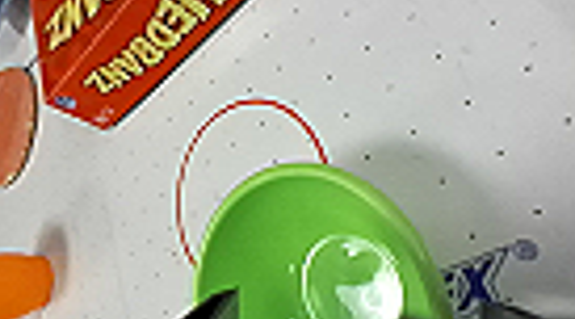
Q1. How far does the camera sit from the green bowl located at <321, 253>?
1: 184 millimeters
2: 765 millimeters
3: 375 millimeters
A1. 1

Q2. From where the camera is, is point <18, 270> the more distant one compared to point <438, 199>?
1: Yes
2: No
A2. 1

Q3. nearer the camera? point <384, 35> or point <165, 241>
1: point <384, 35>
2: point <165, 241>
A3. 1

